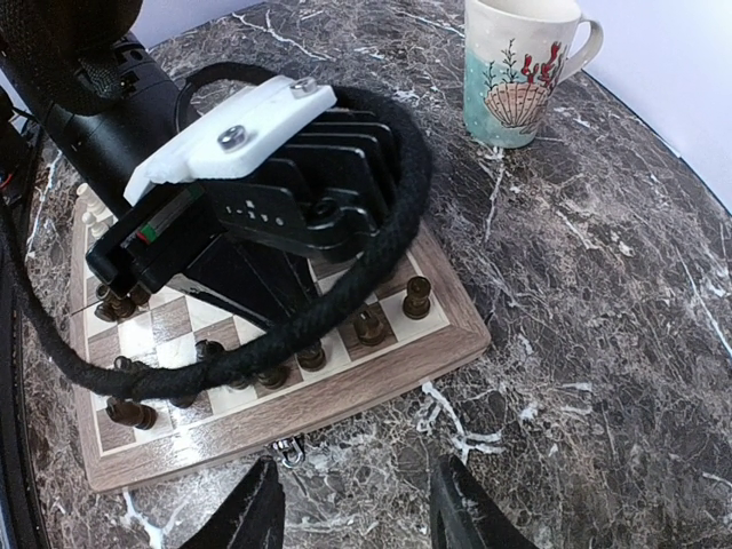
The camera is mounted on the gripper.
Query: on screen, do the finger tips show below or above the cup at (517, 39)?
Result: below
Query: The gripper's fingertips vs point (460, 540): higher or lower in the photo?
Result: higher
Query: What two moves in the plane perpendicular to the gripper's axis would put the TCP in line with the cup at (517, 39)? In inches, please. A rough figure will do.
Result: 4in to the right, 6in up
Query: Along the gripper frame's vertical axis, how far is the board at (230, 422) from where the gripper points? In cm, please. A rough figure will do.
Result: 9cm down
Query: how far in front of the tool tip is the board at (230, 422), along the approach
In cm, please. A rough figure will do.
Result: 10cm
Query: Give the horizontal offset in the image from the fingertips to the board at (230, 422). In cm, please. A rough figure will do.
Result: 8cm to the left
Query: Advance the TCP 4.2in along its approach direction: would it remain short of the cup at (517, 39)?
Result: yes
